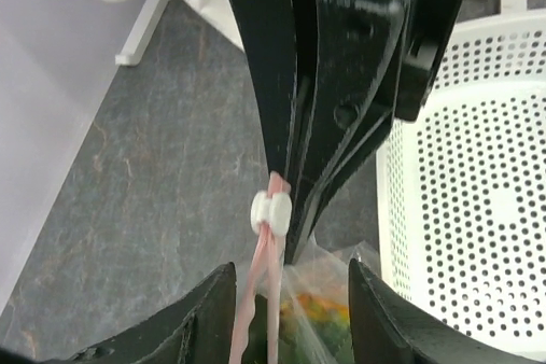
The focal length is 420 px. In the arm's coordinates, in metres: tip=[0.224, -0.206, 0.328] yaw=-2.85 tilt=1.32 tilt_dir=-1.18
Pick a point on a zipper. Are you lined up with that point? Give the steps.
Zipper: pixel (270, 211)
Spot straight below the gripper: (400, 360)
Offset right in the picture ≈ -0.007 m
Offset up in the picture ≈ 0.023 m
Picture right, in the arm's axes = (cos(yaw), sin(yaw)) = (cos(-2.85), sin(-2.85)) = (-0.958, -0.287)
Picture up, in the arm's axes = (-sin(yaw), cos(yaw)) = (0.287, -0.958)
Move = offset right × picture right + offset up × picture up = -0.007 × (-0.958, -0.287) + 0.023 × (0.287, -0.958) = (0.013, -0.020) m
Goal = tip + move = (0.224, -0.206) + (0.013, -0.020) = (0.237, -0.226) m
Length of the move = √(0.013² + (-0.020)²) = 0.024 m
Lined up (within 0.02 m)? 0.024 ≥ 0.02, so no
